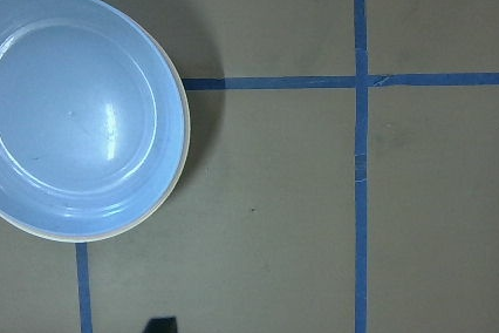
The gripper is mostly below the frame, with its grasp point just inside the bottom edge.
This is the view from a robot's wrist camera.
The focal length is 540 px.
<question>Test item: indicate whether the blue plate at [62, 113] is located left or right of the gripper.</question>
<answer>left</answer>
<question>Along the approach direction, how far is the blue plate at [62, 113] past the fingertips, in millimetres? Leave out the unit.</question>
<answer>308</answer>
